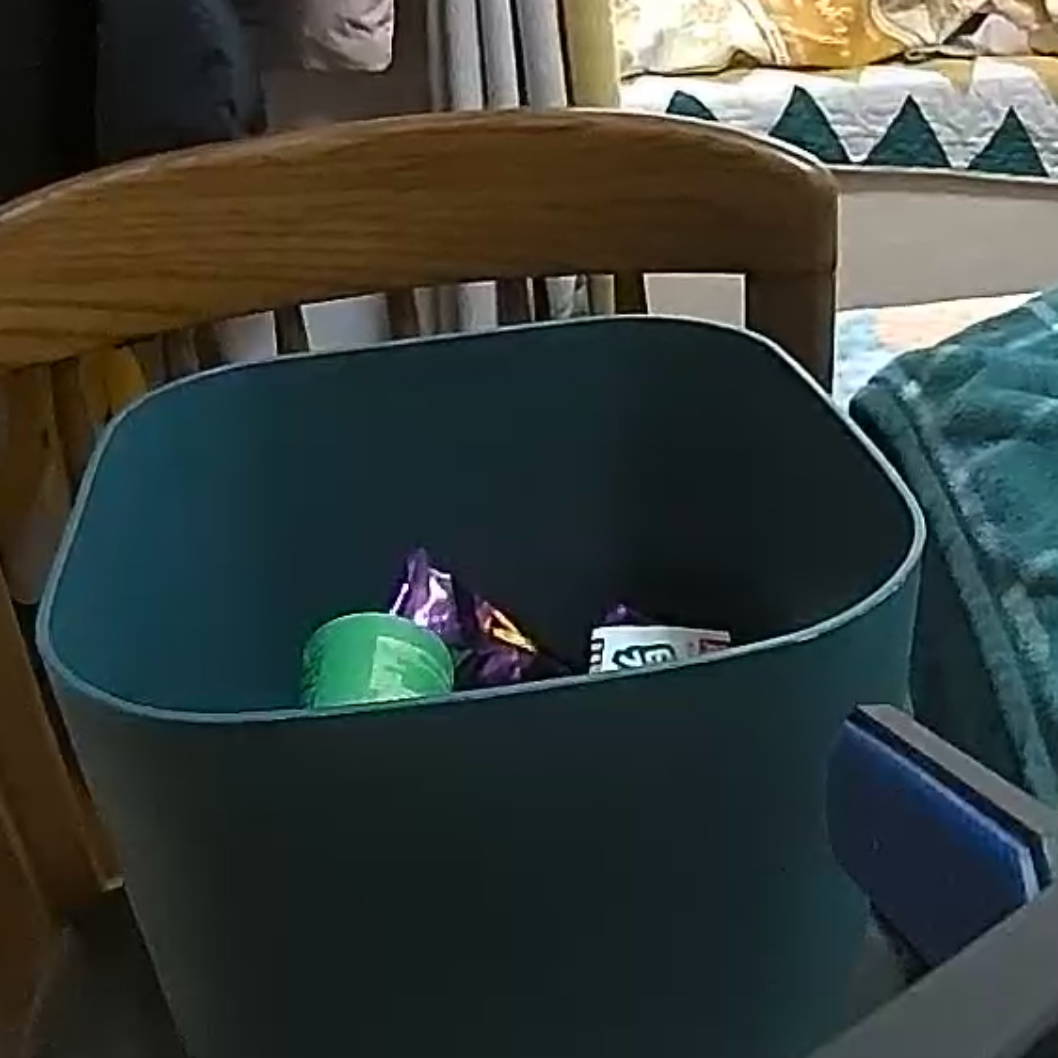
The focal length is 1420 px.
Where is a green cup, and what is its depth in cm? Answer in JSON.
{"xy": [356, 661], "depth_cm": 39.6}
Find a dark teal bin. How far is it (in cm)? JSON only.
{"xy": [577, 891], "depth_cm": 29.9}
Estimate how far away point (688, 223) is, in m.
0.585
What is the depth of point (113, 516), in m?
0.396
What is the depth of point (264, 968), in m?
0.314
